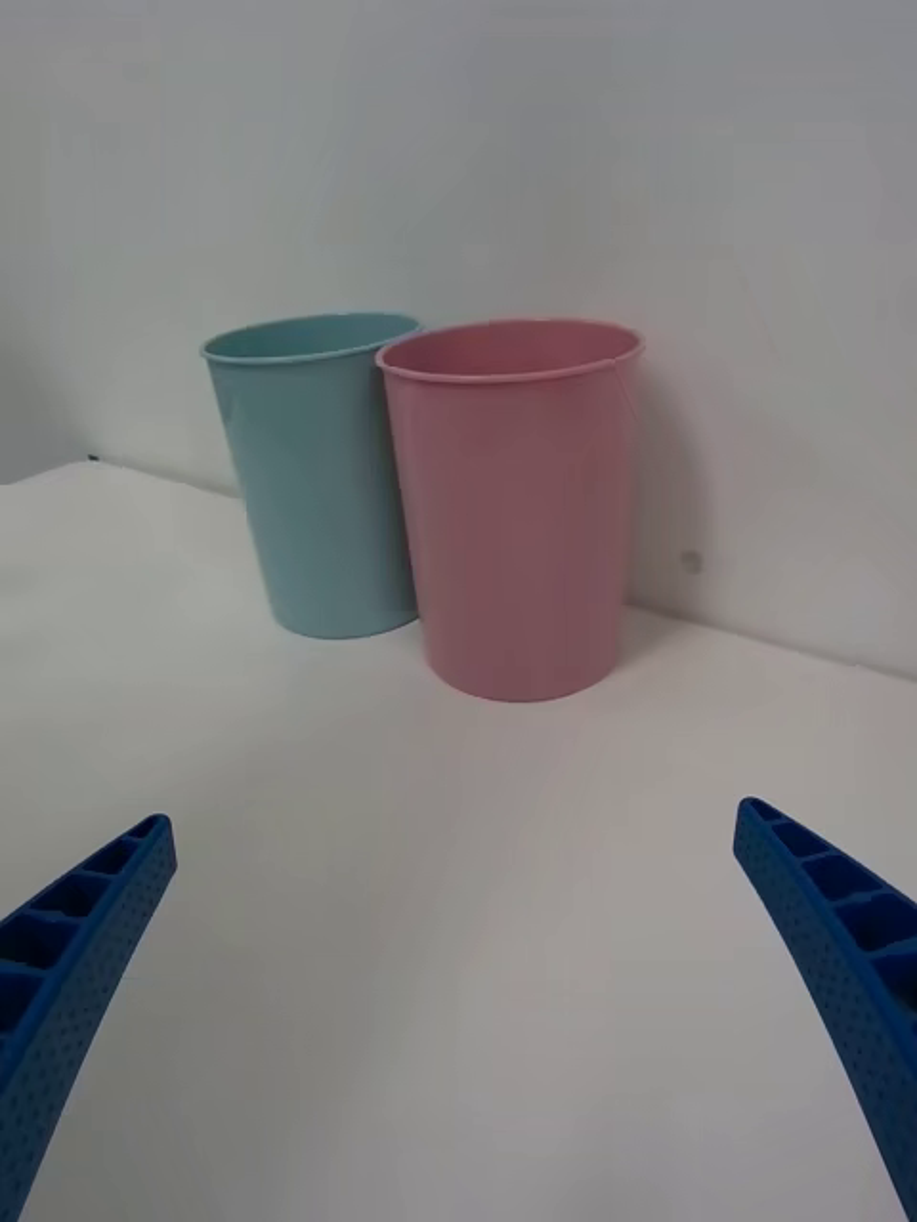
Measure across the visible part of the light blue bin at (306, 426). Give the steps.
Real size ≈ 26.0 cm
Edges: (309, 317), (309, 634)
Size in pixels = 634 - 317 = 317 px
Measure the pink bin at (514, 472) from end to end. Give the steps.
Real size ≈ 26.1 cm
Edges: (509, 321), (509, 699)
Size in pixels = 699 - 321 = 378 px
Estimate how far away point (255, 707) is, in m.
0.525
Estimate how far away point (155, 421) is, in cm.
91.0
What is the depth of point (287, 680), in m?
0.549
